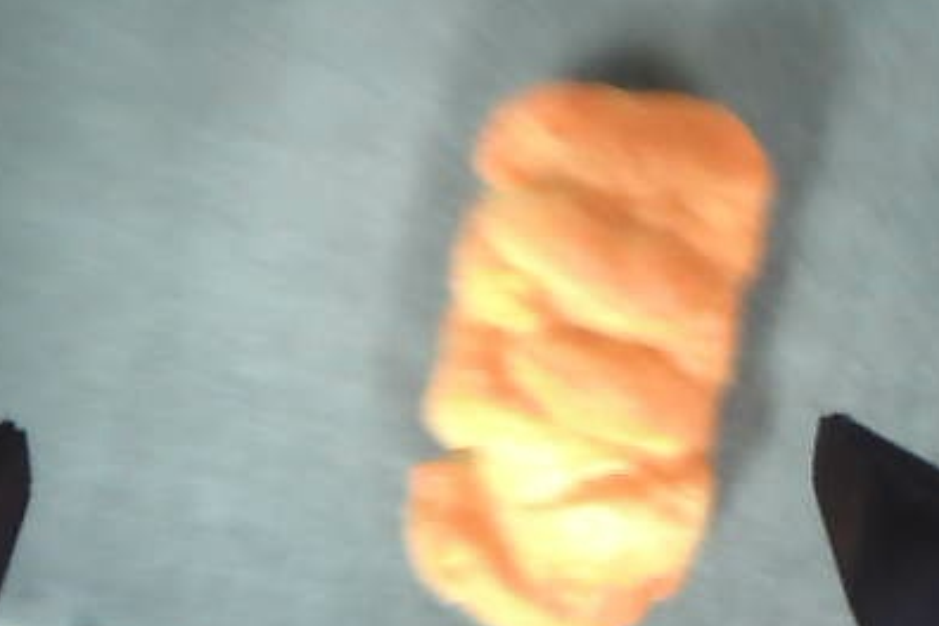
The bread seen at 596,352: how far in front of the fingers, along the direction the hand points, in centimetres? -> About 7.8 cm.
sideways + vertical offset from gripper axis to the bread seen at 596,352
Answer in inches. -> 1.3 in right, then 1.2 in down.
